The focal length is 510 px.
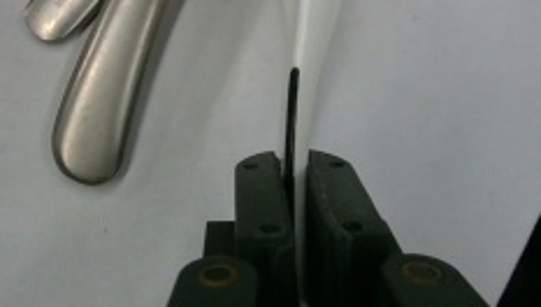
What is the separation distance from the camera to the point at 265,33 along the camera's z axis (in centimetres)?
13.7

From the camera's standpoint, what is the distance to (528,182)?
0.489 feet

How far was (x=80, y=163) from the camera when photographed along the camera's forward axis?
0.407 ft

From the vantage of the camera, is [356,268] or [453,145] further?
[453,145]

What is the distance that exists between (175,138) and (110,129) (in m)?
0.017

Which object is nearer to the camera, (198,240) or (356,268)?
(356,268)

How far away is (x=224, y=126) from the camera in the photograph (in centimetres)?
13.4

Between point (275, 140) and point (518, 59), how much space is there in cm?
7.7

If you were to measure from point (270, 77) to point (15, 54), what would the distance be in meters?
0.066

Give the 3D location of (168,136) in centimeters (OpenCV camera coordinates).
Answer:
(-2.7, -0.5, 13.1)

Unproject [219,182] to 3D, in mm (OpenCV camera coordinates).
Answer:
(-14, 8, 133)

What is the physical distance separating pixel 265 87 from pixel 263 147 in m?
0.016

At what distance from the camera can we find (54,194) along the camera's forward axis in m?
0.125

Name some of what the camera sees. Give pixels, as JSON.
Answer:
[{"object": "thin white handle", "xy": [319, 5]}]

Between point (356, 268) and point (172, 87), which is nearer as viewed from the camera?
point (356, 268)

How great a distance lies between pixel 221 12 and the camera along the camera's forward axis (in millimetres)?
135

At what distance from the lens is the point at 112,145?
127 mm

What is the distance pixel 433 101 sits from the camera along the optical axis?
0.145 meters
